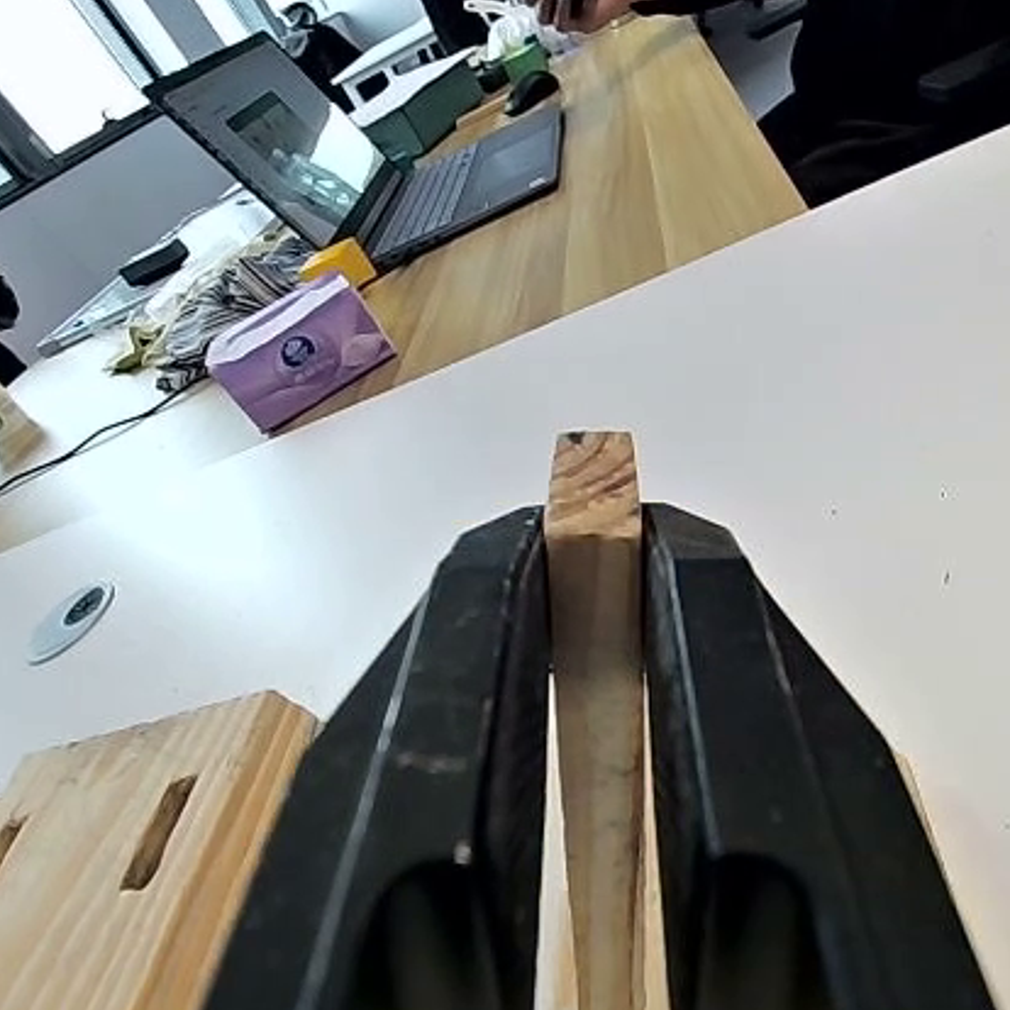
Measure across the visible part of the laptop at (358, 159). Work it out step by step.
True span ≈ 35.5 cm
Edge pixels: (166, 112), (529, 201)
Apparent span = √((529 − 166)² + (201 − 112)²) = 374 px
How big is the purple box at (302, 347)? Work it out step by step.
True span ≈ 12.2 cm
Edge pixels: (229, 393), (366, 308)
Apparent span = √((366 − 229)² + (393 − 308)²) = 161 px
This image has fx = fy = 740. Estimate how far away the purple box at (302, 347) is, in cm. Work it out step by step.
Distance = focal length × true span ÷ apparent span = 740 × 12.2 ÷ 161 = 56.1 cm
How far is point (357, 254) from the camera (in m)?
0.762
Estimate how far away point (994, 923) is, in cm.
15.6
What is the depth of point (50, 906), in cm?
24.7
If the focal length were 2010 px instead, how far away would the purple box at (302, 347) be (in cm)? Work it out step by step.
Distance = focal length × true span ÷ apparent span = 2010 × 12.2 ÷ 161 = 152.3 cm
